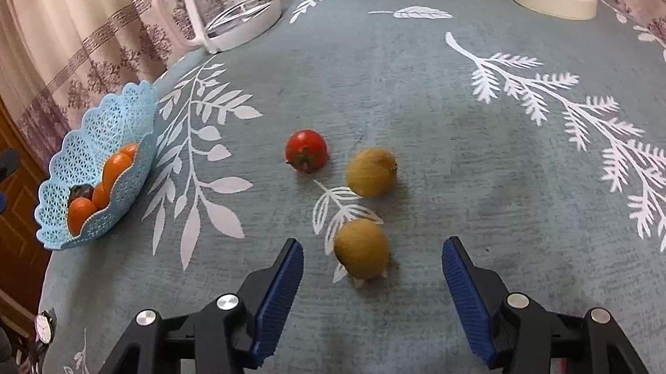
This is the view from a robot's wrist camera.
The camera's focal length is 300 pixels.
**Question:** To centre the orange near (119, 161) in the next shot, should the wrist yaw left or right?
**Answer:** left

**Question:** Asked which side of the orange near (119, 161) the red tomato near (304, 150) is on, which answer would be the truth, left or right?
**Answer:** right

